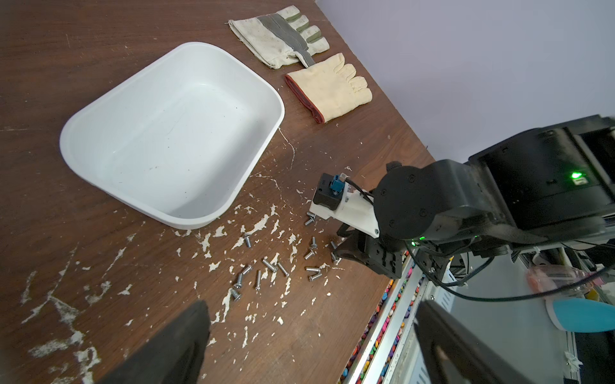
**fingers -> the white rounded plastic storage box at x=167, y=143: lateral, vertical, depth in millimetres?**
left 194 millimeters, up 8 millimeters, forward 226 millimeters

